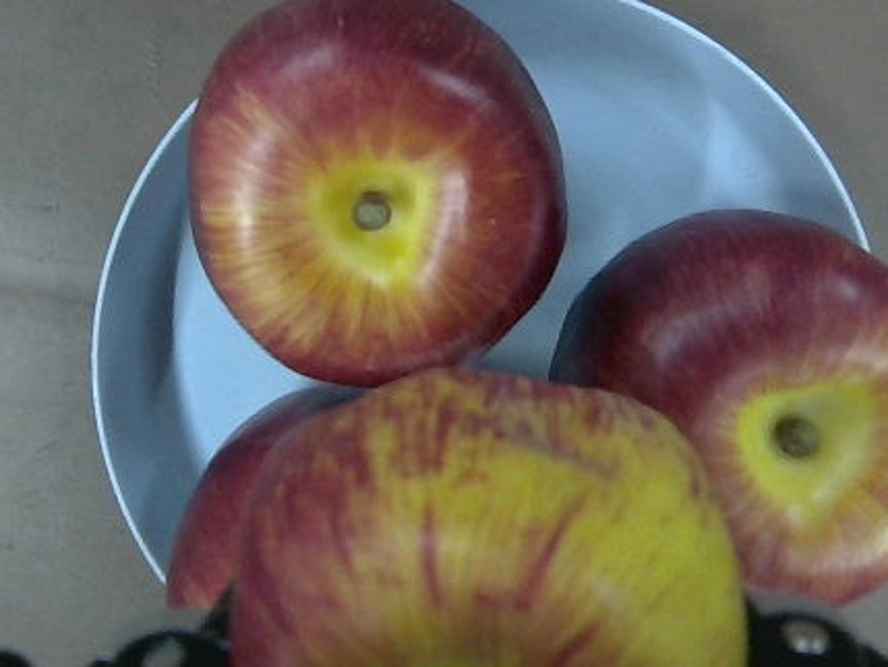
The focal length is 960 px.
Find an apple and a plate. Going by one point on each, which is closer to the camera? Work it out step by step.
Apple: at (489, 552), depth: about 10.6 cm
Plate: at (665, 127), depth: about 22.6 cm
Depths: 10.6 < 22.6
Closer to the camera: apple
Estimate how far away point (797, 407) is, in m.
0.173
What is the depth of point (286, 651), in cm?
10.6
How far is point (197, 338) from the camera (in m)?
0.237
